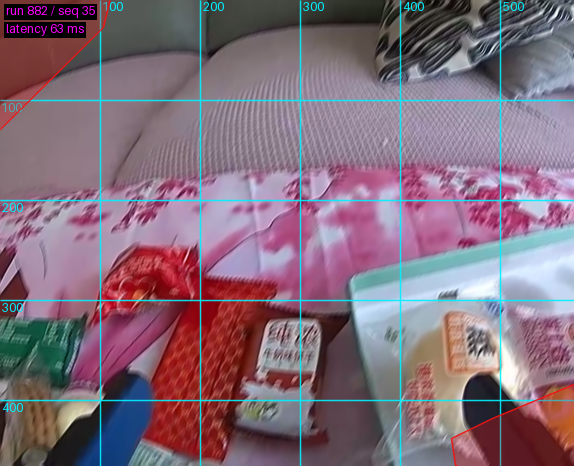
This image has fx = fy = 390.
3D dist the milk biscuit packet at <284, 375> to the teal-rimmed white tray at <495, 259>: 6.0 inches
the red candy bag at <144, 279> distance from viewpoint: 8.8 inches
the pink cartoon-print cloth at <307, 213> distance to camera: 11.6 inches
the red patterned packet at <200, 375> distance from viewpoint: 7.9 inches
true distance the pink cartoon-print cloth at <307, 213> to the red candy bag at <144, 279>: 5.2 inches
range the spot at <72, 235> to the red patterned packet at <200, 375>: 8.0 inches
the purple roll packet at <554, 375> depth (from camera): 5.5 inches
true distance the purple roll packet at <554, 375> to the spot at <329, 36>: 25.9 inches
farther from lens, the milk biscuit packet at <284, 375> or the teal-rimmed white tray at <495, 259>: the teal-rimmed white tray
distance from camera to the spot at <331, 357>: 8.2 inches
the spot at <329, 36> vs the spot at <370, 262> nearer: the spot at <370, 262>
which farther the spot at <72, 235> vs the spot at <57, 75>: the spot at <57, 75>
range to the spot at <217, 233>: 11.4 inches
